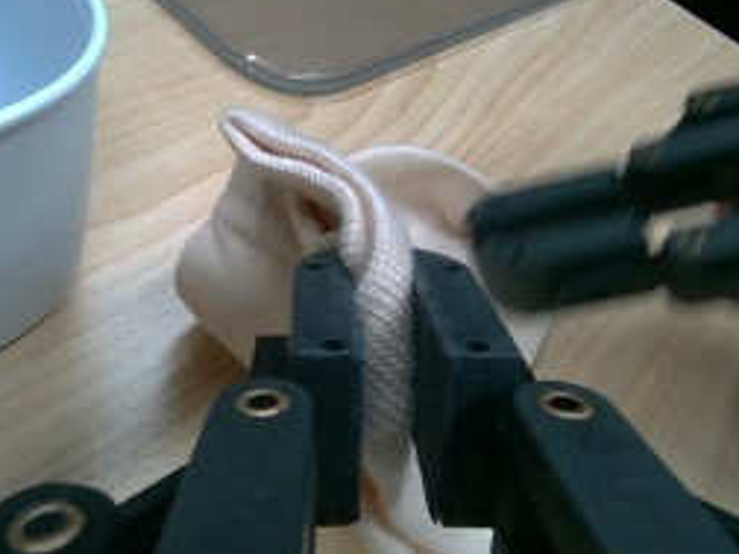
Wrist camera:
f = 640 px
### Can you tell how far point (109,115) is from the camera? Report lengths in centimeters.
about 21.1cm

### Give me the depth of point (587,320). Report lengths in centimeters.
about 23.2cm

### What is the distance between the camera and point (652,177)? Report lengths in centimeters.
about 16.8cm

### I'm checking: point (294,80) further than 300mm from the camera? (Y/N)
N

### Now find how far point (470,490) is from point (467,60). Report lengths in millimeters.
about 275mm

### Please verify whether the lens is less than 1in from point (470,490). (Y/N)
N

